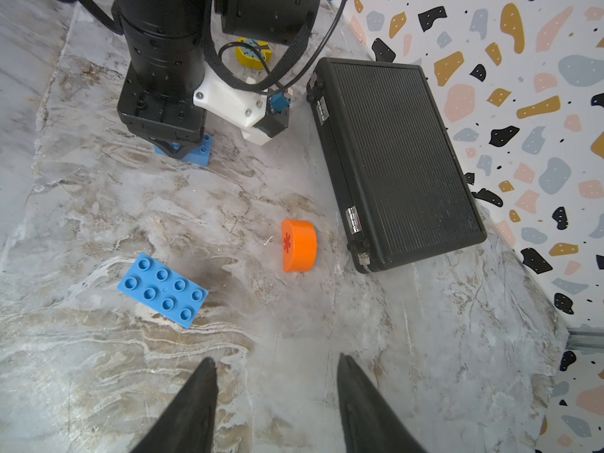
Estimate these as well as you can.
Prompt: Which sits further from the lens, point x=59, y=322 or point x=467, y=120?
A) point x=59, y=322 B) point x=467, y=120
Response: B

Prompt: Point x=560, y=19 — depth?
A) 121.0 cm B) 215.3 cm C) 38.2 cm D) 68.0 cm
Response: C

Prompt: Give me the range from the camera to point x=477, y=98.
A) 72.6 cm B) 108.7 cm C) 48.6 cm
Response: C

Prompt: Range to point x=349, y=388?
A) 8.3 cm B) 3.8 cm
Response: A

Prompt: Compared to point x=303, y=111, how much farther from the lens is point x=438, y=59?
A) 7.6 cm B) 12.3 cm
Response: A

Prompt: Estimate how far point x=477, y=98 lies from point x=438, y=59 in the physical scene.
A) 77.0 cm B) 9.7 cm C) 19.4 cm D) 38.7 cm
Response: B

